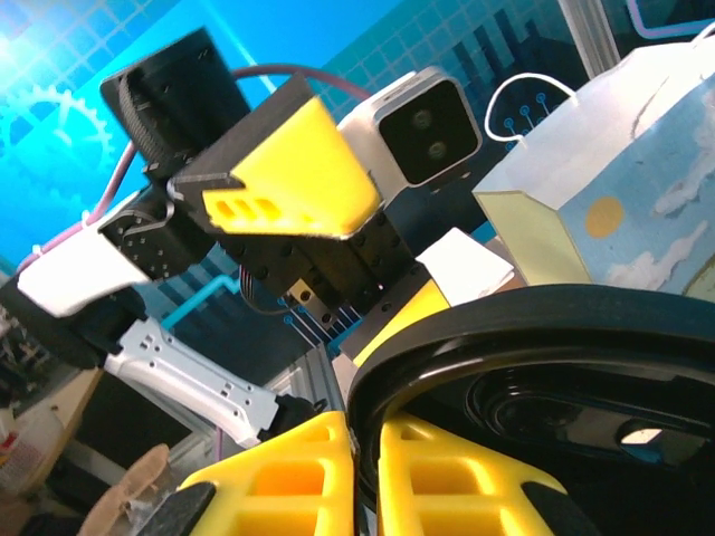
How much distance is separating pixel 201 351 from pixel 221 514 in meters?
0.848

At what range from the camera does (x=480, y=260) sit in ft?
2.192

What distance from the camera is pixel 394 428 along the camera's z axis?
8.1cm

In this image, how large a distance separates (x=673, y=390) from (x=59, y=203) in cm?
82.4

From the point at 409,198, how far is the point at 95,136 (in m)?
0.527

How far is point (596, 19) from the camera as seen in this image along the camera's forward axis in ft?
2.418

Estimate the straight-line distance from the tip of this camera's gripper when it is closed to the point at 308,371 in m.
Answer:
0.773

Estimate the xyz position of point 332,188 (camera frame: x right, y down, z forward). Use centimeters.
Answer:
(-0.7, -2.3, 12.0)

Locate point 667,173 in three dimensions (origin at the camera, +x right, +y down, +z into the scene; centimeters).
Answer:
(22.2, -7.1, 31.1)

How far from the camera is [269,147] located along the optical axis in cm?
12.1

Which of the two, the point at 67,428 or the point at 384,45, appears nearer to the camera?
the point at 384,45

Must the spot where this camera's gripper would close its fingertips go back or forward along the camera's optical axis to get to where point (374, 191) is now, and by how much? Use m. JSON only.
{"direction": "forward", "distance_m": 0.029}

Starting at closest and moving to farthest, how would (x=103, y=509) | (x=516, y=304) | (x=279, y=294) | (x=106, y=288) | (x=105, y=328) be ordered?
(x=516, y=304)
(x=279, y=294)
(x=106, y=288)
(x=105, y=328)
(x=103, y=509)

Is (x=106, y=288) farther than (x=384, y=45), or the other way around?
(x=384, y=45)

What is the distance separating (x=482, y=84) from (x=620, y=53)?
0.245 metres

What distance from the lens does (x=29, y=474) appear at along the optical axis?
1.279 meters

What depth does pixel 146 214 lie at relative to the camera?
27.7 cm

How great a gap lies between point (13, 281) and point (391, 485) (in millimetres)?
480

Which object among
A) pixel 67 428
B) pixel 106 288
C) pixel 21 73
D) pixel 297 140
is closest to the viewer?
pixel 297 140

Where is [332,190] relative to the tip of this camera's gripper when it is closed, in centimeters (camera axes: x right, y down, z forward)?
(-0.9, -5.7, 2.7)

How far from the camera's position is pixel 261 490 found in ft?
0.226

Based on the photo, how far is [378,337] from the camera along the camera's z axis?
215 mm

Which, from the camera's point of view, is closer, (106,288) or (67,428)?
(106,288)

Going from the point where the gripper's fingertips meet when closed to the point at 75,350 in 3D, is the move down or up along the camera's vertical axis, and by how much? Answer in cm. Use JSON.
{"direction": "down", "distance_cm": 4.6}

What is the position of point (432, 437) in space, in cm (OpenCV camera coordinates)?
(1.3, 2.9, 7.7)

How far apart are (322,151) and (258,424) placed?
455 mm

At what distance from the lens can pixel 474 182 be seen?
83.4cm
